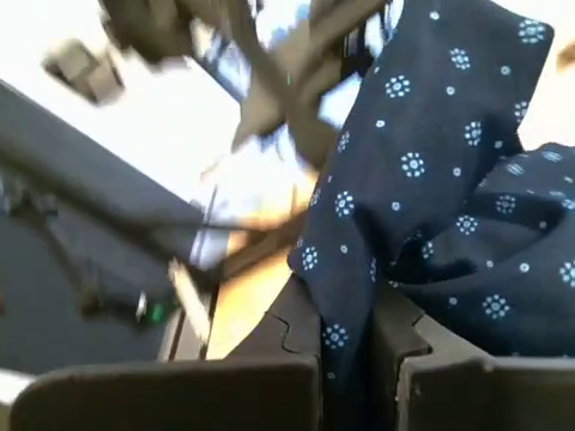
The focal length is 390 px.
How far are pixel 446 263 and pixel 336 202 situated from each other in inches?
1.30

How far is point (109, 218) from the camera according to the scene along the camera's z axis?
64.3 cm

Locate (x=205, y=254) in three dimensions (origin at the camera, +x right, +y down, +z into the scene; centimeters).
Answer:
(-15.8, 7.5, 76.1)

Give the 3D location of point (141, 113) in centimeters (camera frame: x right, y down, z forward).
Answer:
(-101.4, -71.6, 275.3)

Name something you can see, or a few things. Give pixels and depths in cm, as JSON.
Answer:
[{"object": "dotted shirt", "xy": [346, 287], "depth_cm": 7.8}]

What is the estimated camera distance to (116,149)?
8.515 ft

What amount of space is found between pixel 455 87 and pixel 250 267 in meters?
0.677

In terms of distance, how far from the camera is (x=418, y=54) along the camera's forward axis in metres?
0.089

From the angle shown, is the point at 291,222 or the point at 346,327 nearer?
the point at 346,327

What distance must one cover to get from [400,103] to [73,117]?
2834 mm

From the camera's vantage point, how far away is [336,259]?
0.081 m

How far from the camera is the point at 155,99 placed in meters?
2.815

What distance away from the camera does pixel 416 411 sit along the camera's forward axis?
0.167ft

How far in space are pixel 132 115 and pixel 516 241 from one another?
2.937 metres

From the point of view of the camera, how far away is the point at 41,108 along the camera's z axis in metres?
2.375

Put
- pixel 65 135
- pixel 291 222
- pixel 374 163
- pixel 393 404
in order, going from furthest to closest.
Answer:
pixel 65 135 > pixel 291 222 > pixel 374 163 > pixel 393 404

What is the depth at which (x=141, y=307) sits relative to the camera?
34.96 inches

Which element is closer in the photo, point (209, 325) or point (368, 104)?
point (368, 104)
